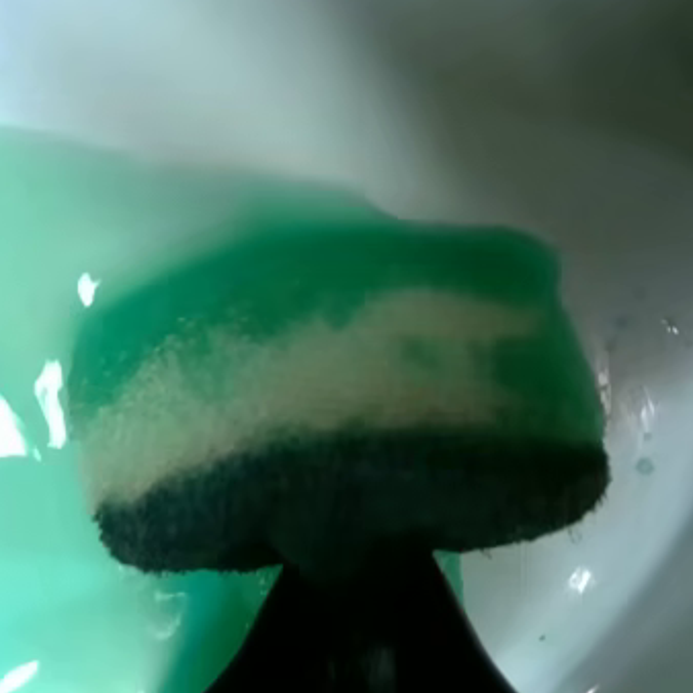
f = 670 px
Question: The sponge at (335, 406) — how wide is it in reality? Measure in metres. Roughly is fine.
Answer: 0.04 m or so.

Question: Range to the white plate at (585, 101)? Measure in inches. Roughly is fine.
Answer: I'd estimate 3 in.

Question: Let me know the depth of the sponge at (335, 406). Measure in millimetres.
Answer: 77 mm.

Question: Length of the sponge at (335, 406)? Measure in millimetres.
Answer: Roughly 66 mm at its longest.

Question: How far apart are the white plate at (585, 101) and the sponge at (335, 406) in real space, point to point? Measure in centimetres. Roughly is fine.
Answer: Looks like 5 cm.

